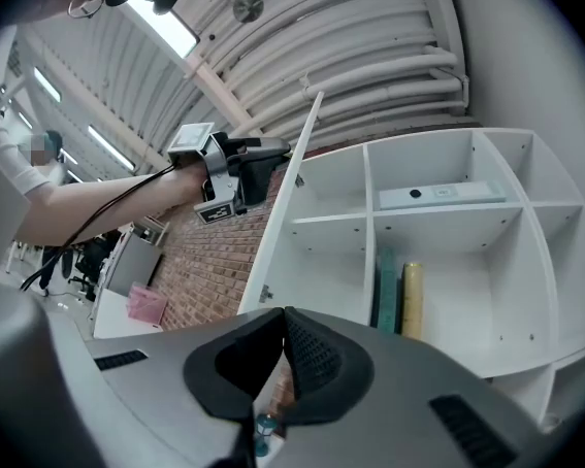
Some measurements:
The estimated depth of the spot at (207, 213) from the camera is 20 cm.
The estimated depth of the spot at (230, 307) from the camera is 90 cm.
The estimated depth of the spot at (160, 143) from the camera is 208 cm.
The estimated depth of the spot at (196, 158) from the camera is 19 cm.
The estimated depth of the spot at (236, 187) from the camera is 20 cm.
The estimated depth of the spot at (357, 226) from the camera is 43 cm.
